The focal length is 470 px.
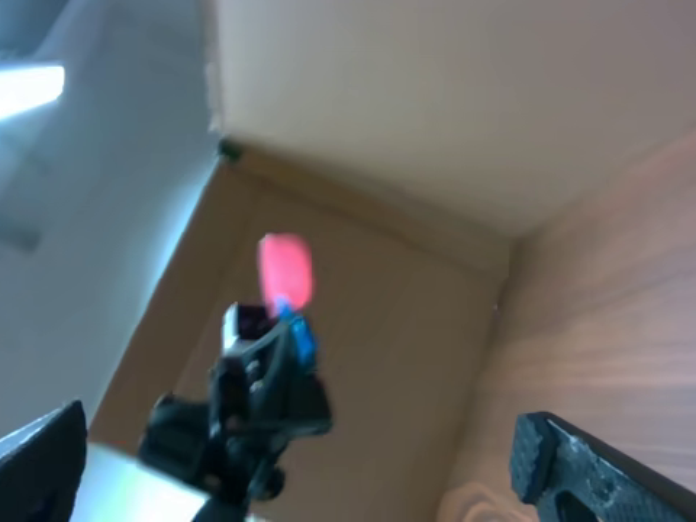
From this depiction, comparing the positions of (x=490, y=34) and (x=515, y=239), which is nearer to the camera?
(x=490, y=34)

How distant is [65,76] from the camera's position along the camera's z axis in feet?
7.613

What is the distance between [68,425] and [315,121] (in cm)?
96.2

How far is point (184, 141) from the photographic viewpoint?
96.94 inches

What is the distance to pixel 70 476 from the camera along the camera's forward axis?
85 millimetres

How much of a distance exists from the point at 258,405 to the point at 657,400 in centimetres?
46.5

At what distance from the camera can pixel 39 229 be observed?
87.79 inches

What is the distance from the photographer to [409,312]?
1.079 m

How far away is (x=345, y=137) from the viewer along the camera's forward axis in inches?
39.52

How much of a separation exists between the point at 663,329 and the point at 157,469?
0.588 m

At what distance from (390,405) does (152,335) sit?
1.761 ft

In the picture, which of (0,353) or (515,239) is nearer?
(515,239)

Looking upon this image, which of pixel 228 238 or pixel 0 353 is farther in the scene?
pixel 0 353

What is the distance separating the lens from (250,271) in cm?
105.5

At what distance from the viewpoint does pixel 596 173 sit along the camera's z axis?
853mm

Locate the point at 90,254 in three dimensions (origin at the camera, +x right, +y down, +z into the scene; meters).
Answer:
(-1.291, -0.033, 2.247)

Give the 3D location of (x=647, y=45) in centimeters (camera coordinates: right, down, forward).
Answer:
(37.1, -26.9, 61.5)
